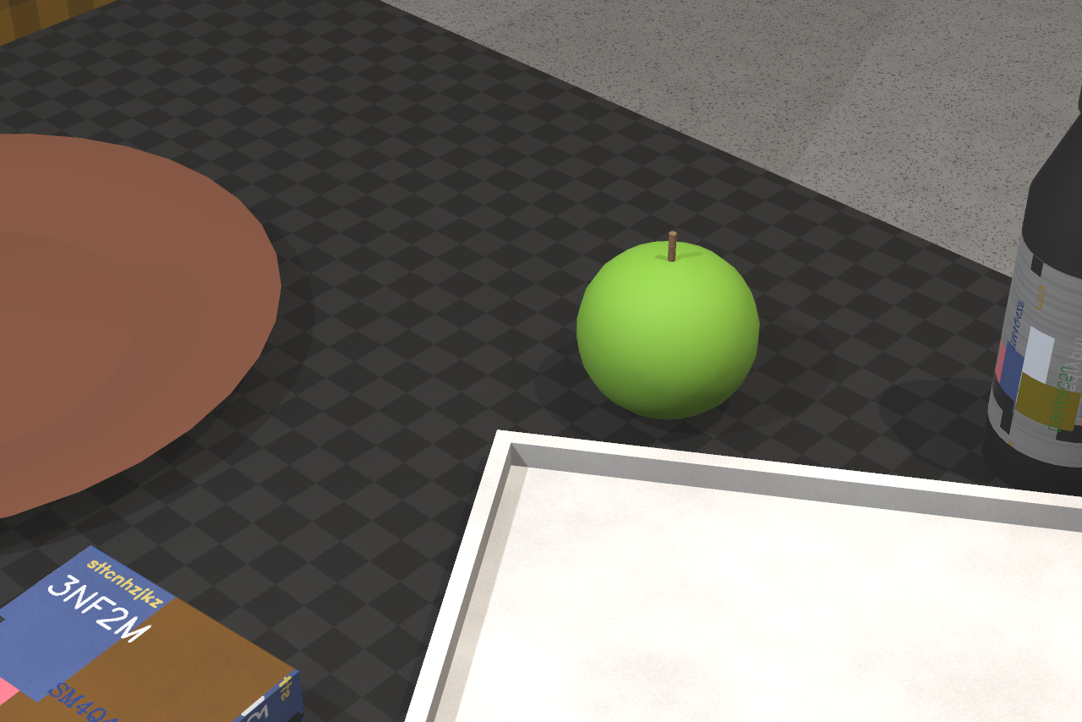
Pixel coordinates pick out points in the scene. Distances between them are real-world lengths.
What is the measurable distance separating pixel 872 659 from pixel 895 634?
1.3 centimetres

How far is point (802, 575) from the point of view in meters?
0.551

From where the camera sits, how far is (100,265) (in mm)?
682

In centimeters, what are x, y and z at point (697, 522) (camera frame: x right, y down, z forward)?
(4.9, 5.0, 57.0)

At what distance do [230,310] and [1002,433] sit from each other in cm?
26.5

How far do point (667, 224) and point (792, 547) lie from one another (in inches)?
7.50

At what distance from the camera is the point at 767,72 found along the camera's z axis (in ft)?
9.113

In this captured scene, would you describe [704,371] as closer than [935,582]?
No

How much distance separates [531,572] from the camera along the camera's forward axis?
1.808 feet

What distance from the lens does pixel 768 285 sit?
0.680 meters

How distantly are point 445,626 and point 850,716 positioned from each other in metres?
0.115

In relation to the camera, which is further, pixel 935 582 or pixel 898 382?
pixel 898 382

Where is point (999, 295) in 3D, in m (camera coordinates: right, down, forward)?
(0.169, -0.024, 0.675)

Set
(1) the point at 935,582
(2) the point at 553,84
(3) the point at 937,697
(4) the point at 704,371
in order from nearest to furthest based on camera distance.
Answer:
(3) the point at 937,697 < (1) the point at 935,582 < (4) the point at 704,371 < (2) the point at 553,84

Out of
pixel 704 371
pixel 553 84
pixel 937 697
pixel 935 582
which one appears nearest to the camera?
pixel 937 697

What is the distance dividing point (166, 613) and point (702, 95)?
2342 mm

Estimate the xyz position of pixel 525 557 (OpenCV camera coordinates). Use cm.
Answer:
(-0.5, 6.0, 55.6)

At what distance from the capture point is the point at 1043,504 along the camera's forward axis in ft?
1.845

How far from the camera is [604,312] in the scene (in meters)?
0.589

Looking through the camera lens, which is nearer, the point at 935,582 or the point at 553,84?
the point at 935,582

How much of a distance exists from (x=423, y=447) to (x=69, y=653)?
0.622ft

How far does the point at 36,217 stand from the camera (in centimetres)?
70.4

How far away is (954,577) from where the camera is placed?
1.804 ft
